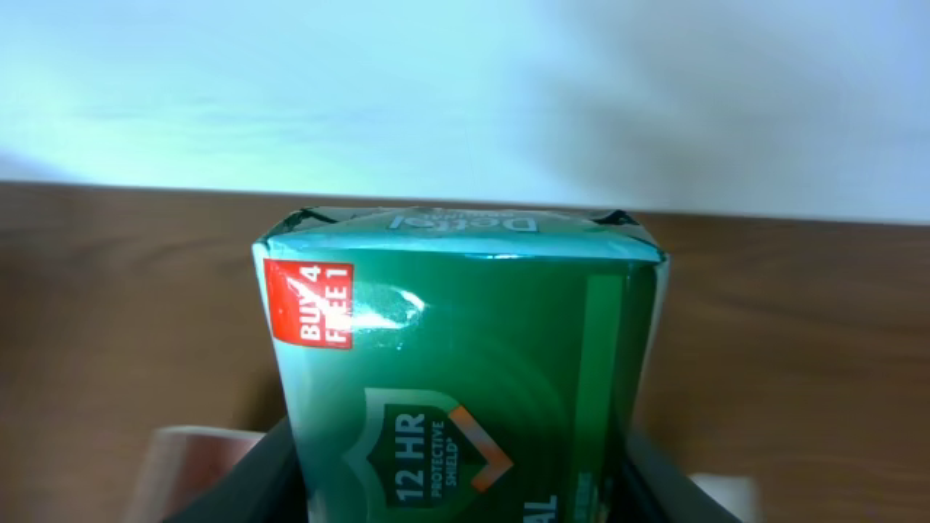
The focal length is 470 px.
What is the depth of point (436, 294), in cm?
5.6
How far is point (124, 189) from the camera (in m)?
0.616
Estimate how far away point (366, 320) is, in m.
0.058
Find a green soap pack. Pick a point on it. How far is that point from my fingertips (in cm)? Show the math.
Where the fingertips would meet: at (459, 432), depth ≈ 9.5 cm
Green soap pack: at (462, 318), depth ≈ 5.7 cm
Ahead = object depth − fingertip depth = 5.7 − 9.5 = -3.8 cm
Right of the fingertips ≈ 0.0 cm
Down from the fingertips ≈ -2.8 cm
Distance = √(ahead² + right² + down²) = √((-3.8)² + 0.0² + (-2.8)²) = 4.7 cm
